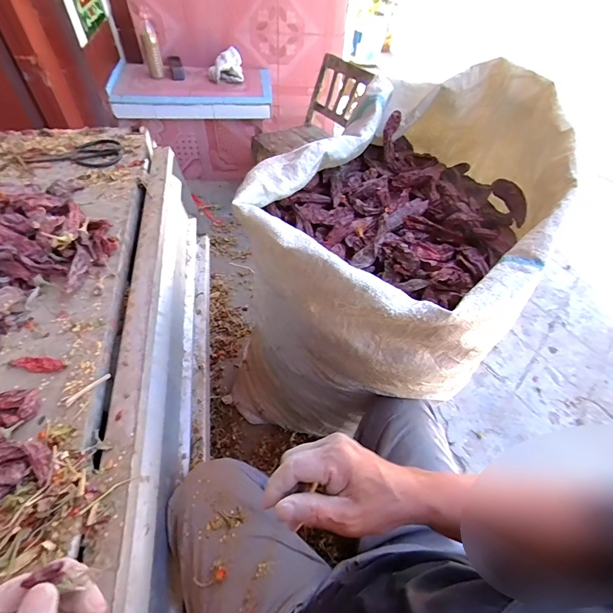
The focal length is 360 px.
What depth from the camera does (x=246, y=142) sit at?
1508 millimetres

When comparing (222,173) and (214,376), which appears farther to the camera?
(222,173)

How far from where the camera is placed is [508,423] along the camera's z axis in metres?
1.092

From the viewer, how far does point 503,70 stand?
552mm

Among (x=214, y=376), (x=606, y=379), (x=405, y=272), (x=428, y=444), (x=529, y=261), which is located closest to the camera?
(x=529, y=261)

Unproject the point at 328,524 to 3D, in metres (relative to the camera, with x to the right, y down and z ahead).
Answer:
(0.018, 0.175, 0.288)

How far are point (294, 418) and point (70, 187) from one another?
2.332 feet

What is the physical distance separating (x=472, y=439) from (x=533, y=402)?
278 millimetres

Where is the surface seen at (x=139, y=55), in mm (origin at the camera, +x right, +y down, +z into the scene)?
(-681, -1023, 1465)

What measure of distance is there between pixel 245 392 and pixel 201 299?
312 mm

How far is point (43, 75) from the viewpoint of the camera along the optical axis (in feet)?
3.707

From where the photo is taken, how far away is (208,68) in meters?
1.466

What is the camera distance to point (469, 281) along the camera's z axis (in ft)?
1.849

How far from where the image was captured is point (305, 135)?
1328mm

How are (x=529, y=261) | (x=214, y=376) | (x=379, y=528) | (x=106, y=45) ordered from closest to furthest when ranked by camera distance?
(x=379, y=528)
(x=529, y=261)
(x=214, y=376)
(x=106, y=45)

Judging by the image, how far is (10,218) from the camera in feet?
1.748

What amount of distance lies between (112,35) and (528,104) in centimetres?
156.3

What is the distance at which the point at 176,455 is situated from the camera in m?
0.586

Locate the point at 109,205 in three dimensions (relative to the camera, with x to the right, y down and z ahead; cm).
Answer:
(-35.7, -18.3, 65.3)

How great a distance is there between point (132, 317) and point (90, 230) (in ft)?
0.587

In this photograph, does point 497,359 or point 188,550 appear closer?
point 188,550

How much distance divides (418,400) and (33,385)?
577 millimetres
